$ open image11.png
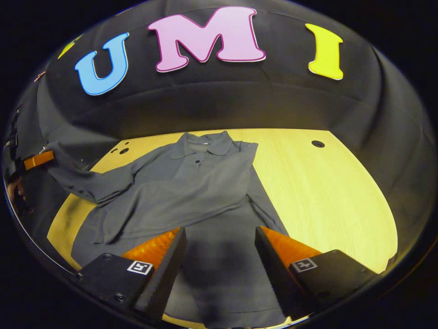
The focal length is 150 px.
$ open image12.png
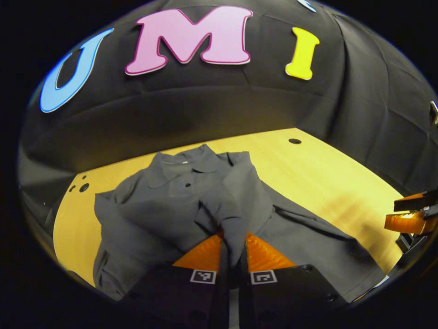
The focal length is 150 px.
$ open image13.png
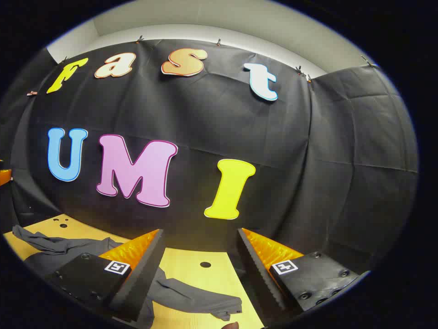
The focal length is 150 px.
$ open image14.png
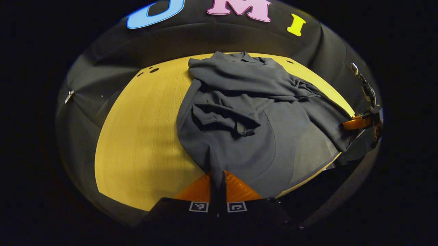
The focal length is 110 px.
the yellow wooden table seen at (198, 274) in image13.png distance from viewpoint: 46.0 centimetres
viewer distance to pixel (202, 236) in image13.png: 62.9 centimetres
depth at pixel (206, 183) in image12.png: 27.9 centimetres
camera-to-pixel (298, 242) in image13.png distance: 58.3 centimetres
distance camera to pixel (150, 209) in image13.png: 55.5 centimetres
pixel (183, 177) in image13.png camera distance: 56.7 centimetres
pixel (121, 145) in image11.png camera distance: 66.0 centimetres
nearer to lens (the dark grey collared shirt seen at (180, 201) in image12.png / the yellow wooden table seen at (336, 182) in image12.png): The dark grey collared shirt
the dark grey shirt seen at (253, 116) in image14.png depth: 18.6 centimetres
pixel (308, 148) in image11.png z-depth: 43.9 centimetres
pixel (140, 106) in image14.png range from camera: 26.8 centimetres
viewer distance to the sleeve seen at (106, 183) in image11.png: 38.6 centimetres
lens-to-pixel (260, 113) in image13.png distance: 64.3 centimetres
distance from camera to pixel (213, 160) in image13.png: 59.0 centimetres
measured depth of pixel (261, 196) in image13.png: 65.8 centimetres
